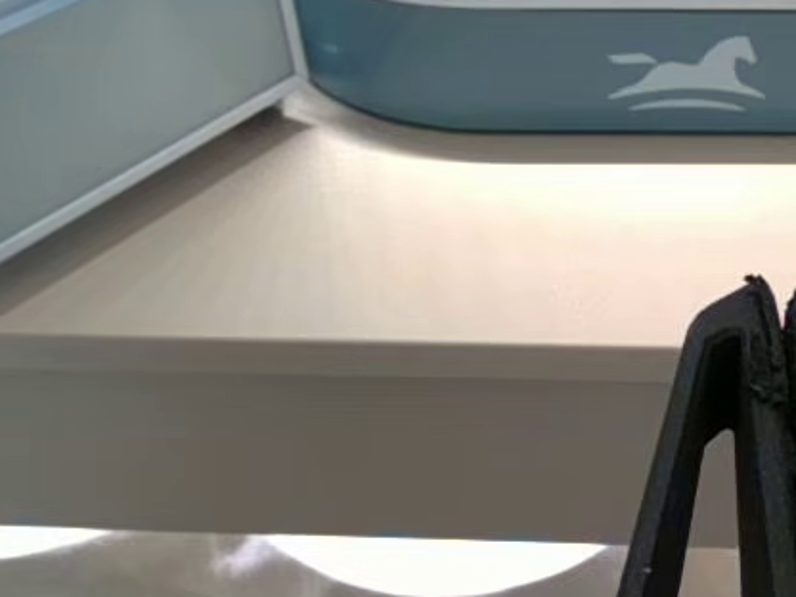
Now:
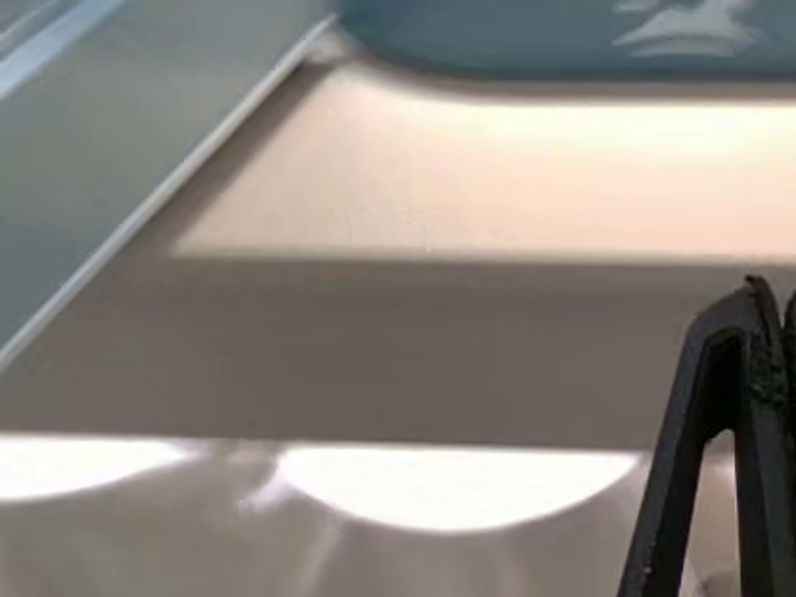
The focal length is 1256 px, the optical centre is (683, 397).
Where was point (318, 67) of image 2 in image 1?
[287, 125]
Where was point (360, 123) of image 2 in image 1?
[336, 189]
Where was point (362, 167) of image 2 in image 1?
[340, 237]
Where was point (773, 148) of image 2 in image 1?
[782, 215]
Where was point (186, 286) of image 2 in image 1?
[144, 370]
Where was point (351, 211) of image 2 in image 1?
[324, 288]
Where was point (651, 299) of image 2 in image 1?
[650, 387]
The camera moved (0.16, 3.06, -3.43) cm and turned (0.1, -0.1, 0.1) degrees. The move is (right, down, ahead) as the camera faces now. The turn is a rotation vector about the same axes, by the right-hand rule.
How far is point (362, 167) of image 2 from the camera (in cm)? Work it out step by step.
Same point in image 1: (340, 237)
Lens distortion: small
Without the rotation = (340, 237) rotated by (-0.1, 0.1, -0.1) degrees = (342, 240)
Disparity in y = 240 - 167 = 73 px
Pixels from centre = 240 - 397 = -157 px
Depth = (focal length × move down - pixels from centre × move ahead) / disparity = (1256 × 3.06 - (-157) × (-3.43)) / 73 = (3843.36 - 538.51) / 73 = 3304.85 / 73 = 45.3 cm
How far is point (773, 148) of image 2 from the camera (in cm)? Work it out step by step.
Same point in image 1: (782, 215)
Lens distortion: small
Without the rotation = (782, 215) rotated by (-0.1, 0.1, -0.1) degrees = (784, 217)
Disparity in y = 217 - 148 = 69 px
Pixels from centre = 217 - 397 = -180 px
Depth = (focal length × move down - pixels from centre × move ahead) / disparity = (1256 × 3.06 - (-180) × (-3.43)) / 69 = (3843.36 - 617.4) / 69 = 3225.96 / 69 = 46.8 cm
